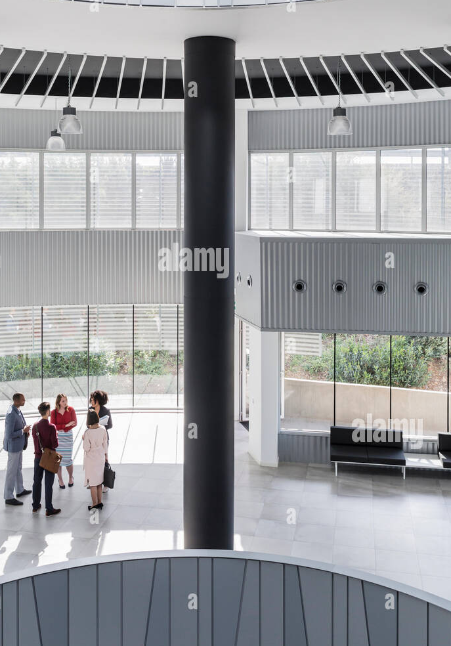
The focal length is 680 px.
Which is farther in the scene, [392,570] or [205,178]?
[392,570]

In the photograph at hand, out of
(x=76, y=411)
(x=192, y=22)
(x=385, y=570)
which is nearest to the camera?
(x=192, y=22)

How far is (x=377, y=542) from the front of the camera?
1102 centimetres

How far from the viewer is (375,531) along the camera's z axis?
11.5m

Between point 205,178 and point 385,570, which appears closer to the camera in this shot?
point 205,178

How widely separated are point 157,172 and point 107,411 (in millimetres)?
6710

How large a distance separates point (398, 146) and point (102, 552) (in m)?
10.4

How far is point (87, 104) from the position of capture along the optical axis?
41.7 ft

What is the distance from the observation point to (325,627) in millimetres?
5758

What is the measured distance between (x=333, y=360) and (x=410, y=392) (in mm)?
1801

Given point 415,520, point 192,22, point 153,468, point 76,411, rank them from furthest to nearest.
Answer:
point 76,411 > point 153,468 > point 415,520 > point 192,22

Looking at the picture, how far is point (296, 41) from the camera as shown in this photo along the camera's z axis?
26.0ft

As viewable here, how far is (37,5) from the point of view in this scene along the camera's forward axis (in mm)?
6488

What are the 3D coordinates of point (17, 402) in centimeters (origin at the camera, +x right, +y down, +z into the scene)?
(-345, 131, 1118)

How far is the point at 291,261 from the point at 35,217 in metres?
7.12

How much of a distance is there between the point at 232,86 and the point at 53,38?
217cm

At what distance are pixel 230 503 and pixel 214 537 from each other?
424 millimetres

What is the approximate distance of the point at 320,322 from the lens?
12617 mm

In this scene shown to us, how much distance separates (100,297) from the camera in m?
16.5

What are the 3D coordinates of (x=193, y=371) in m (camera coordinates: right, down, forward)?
(-0.38, 0.57, 8.07)

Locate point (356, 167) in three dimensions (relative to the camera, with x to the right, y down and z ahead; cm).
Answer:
(299, -354, 1547)

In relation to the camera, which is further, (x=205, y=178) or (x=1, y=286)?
(x=1, y=286)

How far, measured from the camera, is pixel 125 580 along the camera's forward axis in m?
5.90
